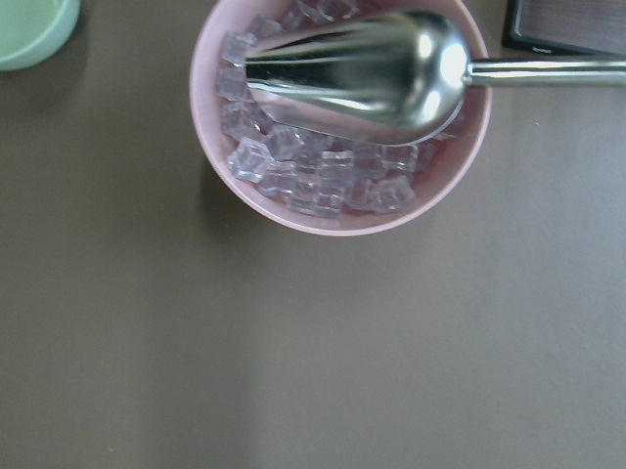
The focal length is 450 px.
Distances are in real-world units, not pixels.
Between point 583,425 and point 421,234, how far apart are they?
21.9 centimetres

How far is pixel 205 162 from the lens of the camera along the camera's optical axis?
39.0 centimetres

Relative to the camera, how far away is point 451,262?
1.294 feet

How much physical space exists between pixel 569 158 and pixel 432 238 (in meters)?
0.143

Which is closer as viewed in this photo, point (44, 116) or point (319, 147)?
point (319, 147)

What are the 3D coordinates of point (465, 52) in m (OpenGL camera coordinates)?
(0.101, 0.122, -0.304)

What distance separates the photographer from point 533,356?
0.394 metres

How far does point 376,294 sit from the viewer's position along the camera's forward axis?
0.391 meters

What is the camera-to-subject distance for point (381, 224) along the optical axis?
30.6 cm

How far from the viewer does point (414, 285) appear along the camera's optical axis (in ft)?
1.287

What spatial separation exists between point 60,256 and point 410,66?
0.316 meters

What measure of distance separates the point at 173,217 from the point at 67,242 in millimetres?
91

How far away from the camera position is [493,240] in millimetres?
397

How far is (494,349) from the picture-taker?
15.46 inches

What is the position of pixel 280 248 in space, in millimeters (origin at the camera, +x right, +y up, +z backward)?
(-29, -13, -389)

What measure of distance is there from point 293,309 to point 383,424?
125 millimetres

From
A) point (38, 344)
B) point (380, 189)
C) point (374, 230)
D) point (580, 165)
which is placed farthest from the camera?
point (580, 165)

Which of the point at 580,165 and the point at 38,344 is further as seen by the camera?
the point at 580,165

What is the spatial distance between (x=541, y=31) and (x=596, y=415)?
0.348 m

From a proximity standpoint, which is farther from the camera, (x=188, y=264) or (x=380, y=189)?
(x=188, y=264)

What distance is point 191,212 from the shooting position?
0.387 meters

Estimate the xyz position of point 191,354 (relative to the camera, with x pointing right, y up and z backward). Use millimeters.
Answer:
(-104, -102, -382)

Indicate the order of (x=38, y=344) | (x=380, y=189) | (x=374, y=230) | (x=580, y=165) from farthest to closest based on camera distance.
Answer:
(x=580, y=165)
(x=38, y=344)
(x=380, y=189)
(x=374, y=230)
